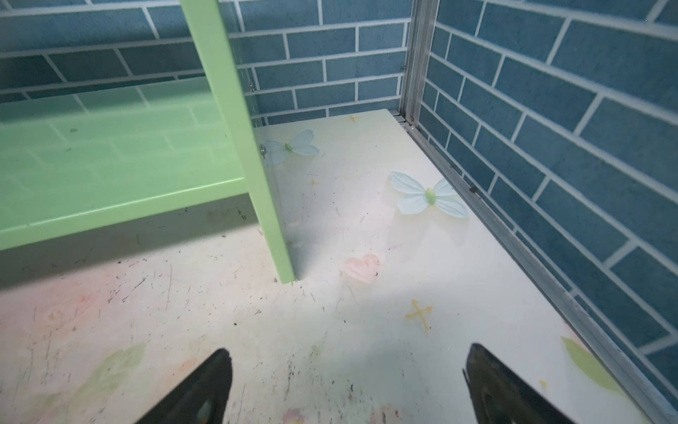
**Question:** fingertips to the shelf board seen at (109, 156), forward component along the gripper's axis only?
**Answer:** 3.9 in ahead.

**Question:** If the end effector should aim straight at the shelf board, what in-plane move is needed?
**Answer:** The offset is 6.0 in left and 2.1 in up.

